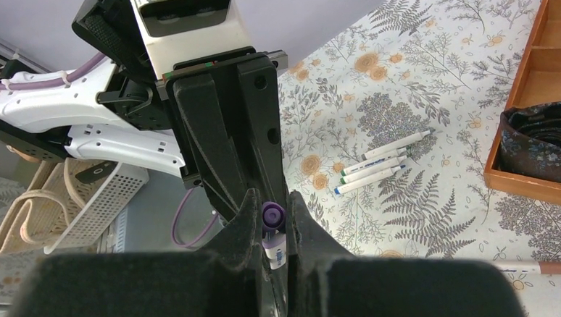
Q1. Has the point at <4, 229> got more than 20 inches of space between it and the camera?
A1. Yes.

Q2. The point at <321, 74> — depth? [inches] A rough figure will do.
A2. 25 inches.

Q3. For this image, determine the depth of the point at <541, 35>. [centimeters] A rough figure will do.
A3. 42 centimeters.

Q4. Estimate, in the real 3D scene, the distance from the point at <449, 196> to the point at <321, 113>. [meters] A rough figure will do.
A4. 0.27 meters.

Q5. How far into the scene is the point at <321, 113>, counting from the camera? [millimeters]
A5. 594 millimeters.

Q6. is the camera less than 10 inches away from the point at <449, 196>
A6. No.

